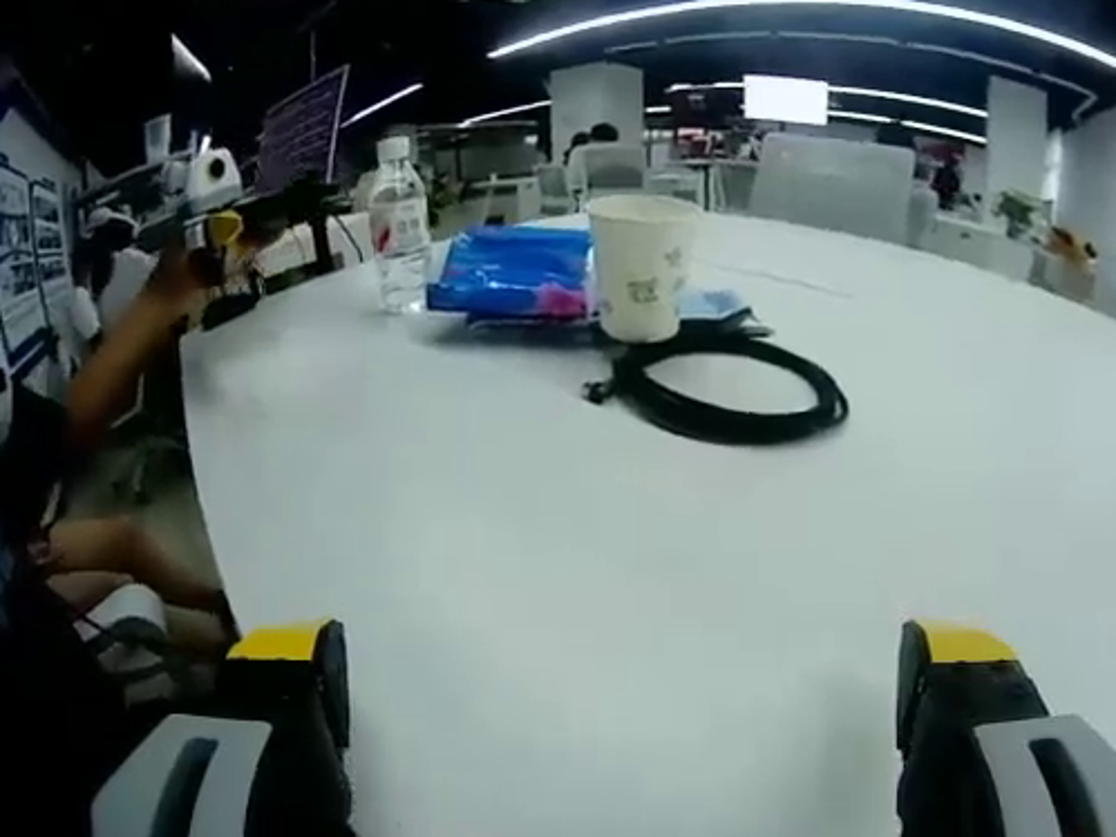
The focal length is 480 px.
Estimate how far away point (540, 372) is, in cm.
31.1
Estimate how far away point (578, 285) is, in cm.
33.8
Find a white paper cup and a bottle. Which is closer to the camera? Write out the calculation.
White paper cup: pixel (642, 231), depth ≈ 25.2 cm
Bottle: pixel (399, 195), depth ≈ 38.1 cm
Comparison: 25.2 < 38.1
Closer: white paper cup
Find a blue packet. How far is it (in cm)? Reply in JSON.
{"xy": [504, 269], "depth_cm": 35.4}
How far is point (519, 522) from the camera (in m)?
0.188
